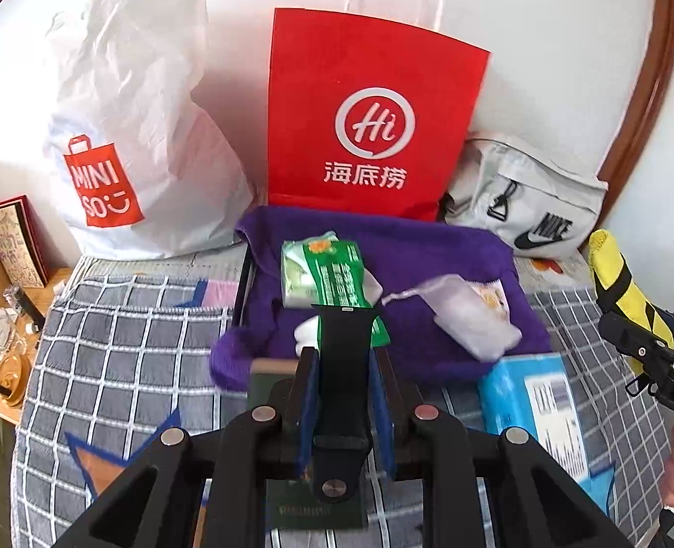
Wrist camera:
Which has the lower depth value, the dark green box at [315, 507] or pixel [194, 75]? the dark green box at [315, 507]
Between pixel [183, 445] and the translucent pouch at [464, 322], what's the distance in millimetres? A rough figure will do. approx. 269 mm
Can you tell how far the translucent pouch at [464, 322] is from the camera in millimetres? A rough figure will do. approx. 274 mm
